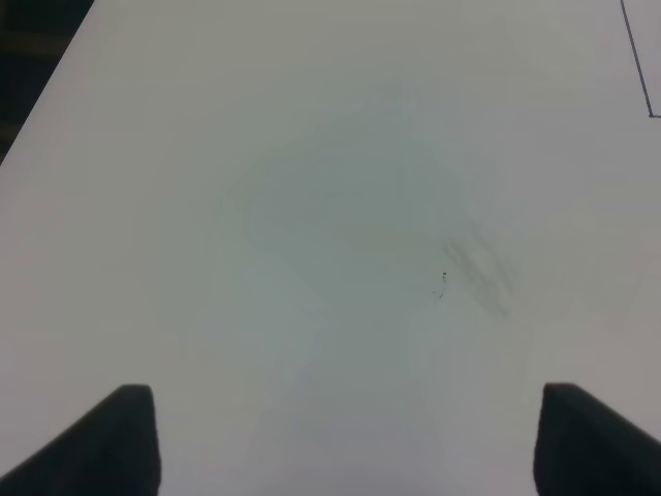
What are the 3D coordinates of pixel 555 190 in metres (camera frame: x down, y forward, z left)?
(-0.044, 0.453, -0.157)

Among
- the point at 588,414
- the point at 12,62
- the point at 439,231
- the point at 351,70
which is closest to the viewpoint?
the point at 588,414

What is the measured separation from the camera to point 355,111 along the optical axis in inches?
19.37

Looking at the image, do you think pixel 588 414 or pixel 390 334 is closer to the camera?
pixel 588 414

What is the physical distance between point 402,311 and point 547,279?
0.100m

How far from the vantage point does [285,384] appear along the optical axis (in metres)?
0.354

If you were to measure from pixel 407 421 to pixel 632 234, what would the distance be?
213 mm

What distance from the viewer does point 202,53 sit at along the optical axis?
523mm

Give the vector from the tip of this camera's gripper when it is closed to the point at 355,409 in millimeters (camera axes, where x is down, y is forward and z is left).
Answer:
(57, 223, -7)

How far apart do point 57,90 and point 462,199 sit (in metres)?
0.321

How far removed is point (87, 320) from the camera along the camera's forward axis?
14.64 inches

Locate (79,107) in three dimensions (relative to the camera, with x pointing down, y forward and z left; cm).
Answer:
(-10.9, 48.0, 19.5)

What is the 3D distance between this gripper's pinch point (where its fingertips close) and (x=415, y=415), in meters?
0.234

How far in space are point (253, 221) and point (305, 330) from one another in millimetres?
91

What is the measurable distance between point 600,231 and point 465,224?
9.3cm

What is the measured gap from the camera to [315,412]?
344mm

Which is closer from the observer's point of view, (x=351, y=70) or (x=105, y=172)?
(x=105, y=172)

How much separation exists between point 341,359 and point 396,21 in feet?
1.102

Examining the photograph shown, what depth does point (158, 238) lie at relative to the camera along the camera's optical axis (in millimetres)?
411

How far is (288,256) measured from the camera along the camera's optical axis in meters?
0.407

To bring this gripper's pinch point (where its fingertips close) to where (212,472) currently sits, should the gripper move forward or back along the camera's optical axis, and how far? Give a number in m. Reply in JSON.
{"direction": "forward", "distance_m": 0.199}

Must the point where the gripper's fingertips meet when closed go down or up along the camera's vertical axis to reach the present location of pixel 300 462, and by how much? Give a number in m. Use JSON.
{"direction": "down", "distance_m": 0.079}

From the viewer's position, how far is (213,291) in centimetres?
38.8

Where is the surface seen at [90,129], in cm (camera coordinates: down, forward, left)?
(-9.0, 46.7, 18.2)

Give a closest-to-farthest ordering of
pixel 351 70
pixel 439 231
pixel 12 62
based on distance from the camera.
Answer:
pixel 439 231 → pixel 351 70 → pixel 12 62

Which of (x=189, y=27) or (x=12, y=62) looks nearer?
(x=189, y=27)

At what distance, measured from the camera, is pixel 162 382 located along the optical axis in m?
0.351
